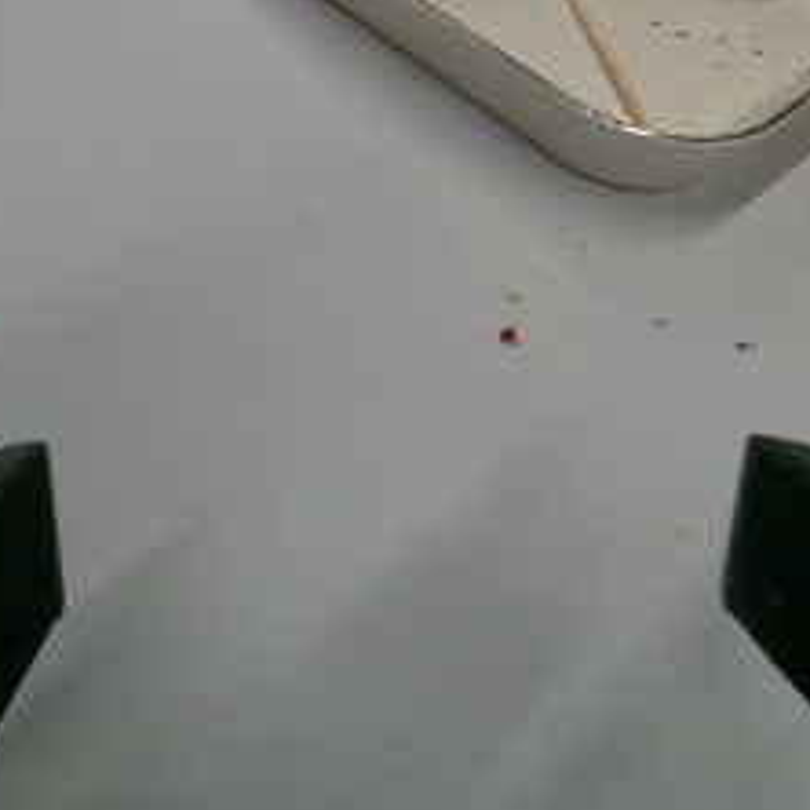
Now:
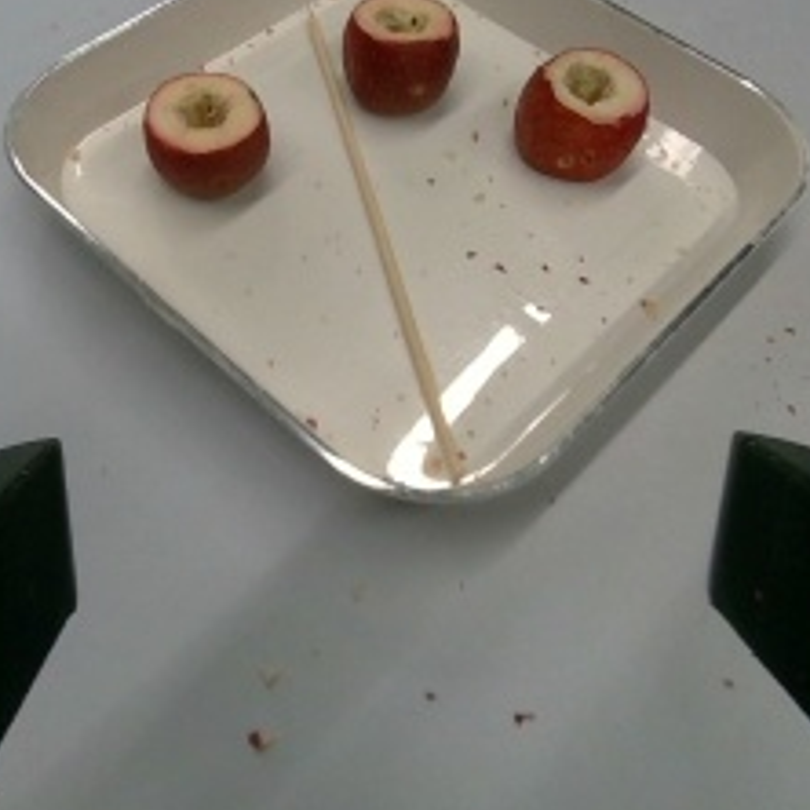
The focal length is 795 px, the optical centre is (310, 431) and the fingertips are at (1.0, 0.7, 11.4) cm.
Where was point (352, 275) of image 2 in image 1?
[551, 26]
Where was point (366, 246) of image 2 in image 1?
[561, 5]
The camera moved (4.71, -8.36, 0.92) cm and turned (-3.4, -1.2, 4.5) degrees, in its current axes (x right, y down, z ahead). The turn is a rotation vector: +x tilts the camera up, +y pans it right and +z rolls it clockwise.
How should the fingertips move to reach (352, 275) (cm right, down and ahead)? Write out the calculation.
Same point in image 1: (551, 26)
Lens distortion: small
Corrected for the turn = (551, 26) rotated by (3.4, 1.2, -4.5) degrees = (542, -57)
Shift in y = -57 − 275 = -332 px
Pixels from centre = -57 − 431 = -488 px
Depth = (focal length × move down − pixels from centre × move ahead) ÷ shift = (795 × (-8.36) − (-488) × 0.92) ÷ (-332) = (-6646.2 − (-448.96)) ÷ (-332) = -6197.24 ÷ (-332) = 18.7 cm
Right of the camera = (x − centre x) × depth ÷ focal length = (352 − 310) × 18.7 ÷ 795 = 1.0 cm
Down from the camera = (y − centre y) × depth ÷ focal length = (275 − 431) × 18.7 ÷ 795 = -3.7 cm
From the fingertips = (right, down, depth) − fingertips = (1.0, -3.7, 18.7) − (1.0, 0.7, 11.4) = (0.0, -4.4, 7.3) cm
If I closed now, would that point be between the fingertips? no
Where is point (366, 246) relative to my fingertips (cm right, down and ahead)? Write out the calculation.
Same point in image 1: (561, 5)
Lens distortion: small
Corrected for the turn = (561, 5) rotated by (3.4, 1.2, -4.5) degrees = (551, -81)
Shift in y = -81 − 246 = -327 px
Pixels from centre = -81 − 431 = -512 px
Depth = (focal length × move down − pixels from centre × move ahead) ÷ shift = (795 × (-8.36) − (-512) × 0.92) ÷ (-327) = (-6646.2 − (-471.04)) ÷ (-327) = -6175.16 ÷ (-327) = 18.9 cm
Right of the camera = (x − centre x) × depth ÷ focal length = (366 − 310) × 18.9 ÷ 795 = 1.3 cm
Down from the camera = (y − centre y) × depth ÷ focal length = (246 − 431) × 18.9 ÷ 795 = -4.4 cm
From the fingertips = (right, down, depth) − fingertips = (1.3, -4.4, 18.9) − (1.0, 0.7, 11.4) = (0.3, -5.1, 7.5) cm
If I closed now, would that point be between the fingertips? no
